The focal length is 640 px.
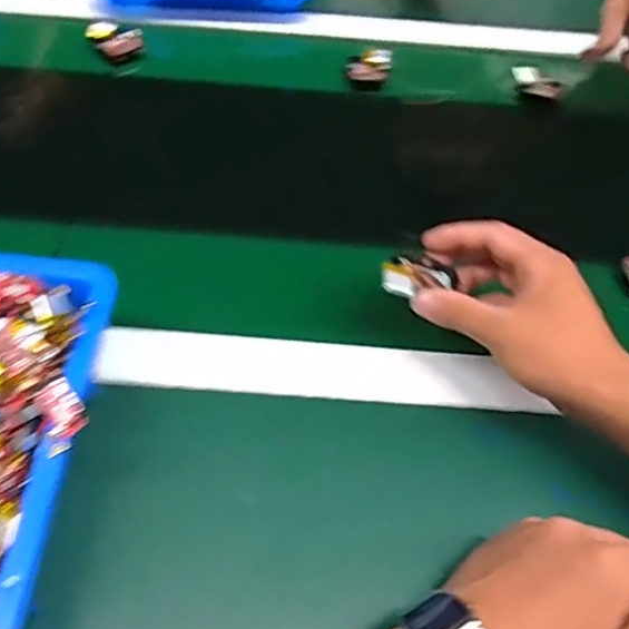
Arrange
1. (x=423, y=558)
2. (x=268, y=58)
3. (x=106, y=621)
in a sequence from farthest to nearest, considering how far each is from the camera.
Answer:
(x=268, y=58) → (x=423, y=558) → (x=106, y=621)

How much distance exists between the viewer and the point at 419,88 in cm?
69.7

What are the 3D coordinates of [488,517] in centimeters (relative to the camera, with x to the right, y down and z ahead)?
(10.3, 12.3, 40.5)

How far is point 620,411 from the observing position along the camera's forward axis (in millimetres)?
365

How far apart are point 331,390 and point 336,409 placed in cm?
2.8

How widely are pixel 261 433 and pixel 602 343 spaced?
20.5 cm

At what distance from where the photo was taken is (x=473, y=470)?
411mm

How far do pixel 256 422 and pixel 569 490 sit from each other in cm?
19.3

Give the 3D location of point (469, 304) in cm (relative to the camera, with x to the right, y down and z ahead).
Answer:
(9.0, -0.6, 39.1)

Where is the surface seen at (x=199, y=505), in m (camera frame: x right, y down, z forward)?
(-0.072, 0.119, 0.393)

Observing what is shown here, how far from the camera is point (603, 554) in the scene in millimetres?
307

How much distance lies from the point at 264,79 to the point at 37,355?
0.401 metres

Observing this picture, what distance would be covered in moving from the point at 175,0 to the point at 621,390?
1.851 feet

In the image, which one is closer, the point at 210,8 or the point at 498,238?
the point at 498,238

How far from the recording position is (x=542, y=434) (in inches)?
16.38

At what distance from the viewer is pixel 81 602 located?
1.122ft

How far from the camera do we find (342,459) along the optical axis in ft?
1.351

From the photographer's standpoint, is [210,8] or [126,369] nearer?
[126,369]

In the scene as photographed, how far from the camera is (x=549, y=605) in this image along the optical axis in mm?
303

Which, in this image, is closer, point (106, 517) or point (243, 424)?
point (106, 517)

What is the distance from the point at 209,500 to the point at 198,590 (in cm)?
5.2

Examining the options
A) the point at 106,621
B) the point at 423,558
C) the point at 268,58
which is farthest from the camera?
the point at 268,58

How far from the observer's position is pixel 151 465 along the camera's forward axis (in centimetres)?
38.6
